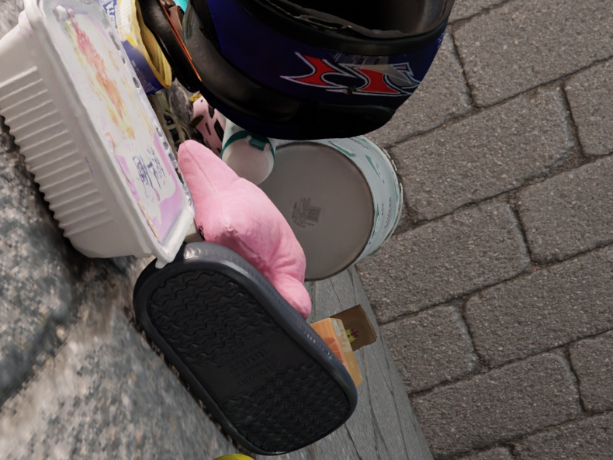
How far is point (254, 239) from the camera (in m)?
0.599
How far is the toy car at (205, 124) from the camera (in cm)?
93.8
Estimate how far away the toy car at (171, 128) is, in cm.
70.3
